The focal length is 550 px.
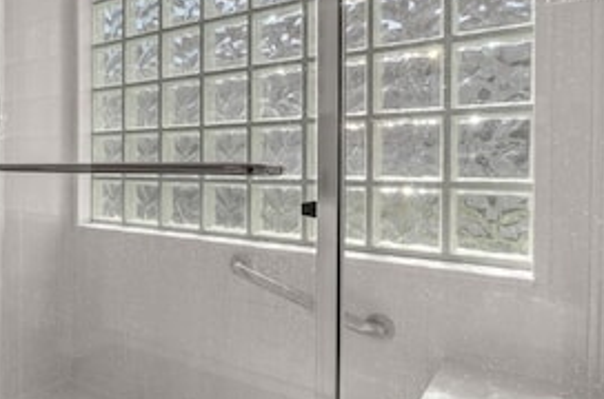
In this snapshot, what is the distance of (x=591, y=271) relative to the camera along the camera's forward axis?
1.14 metres

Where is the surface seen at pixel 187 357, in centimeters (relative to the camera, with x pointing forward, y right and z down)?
(150, -33, 44)

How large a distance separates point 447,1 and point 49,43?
1.10m

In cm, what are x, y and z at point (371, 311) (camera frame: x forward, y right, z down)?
(120, 12, 23)

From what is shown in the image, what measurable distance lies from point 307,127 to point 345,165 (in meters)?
0.39

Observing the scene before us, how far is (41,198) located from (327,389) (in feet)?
3.55

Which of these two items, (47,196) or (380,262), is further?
(47,196)

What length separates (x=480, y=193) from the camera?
1.36 m

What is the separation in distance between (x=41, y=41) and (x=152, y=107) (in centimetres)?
48

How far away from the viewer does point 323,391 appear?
100 cm

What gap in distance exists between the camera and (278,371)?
1387 millimetres

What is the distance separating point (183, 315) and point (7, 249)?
0.73m

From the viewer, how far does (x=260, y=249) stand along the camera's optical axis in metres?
1.40

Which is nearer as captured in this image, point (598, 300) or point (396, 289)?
point (598, 300)

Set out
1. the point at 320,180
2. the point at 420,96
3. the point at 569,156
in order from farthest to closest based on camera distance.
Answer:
the point at 420,96
the point at 569,156
the point at 320,180

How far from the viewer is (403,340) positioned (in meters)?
1.29

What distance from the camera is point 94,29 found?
152 cm

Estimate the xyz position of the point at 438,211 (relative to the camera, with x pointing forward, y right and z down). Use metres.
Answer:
(1.39, 0.28, 0.03)

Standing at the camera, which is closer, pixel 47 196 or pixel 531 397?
pixel 531 397

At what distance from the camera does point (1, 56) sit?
1.65m

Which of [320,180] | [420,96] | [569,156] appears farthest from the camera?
[420,96]

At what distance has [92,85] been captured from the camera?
1507 millimetres

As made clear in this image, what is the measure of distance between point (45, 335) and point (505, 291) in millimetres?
1274
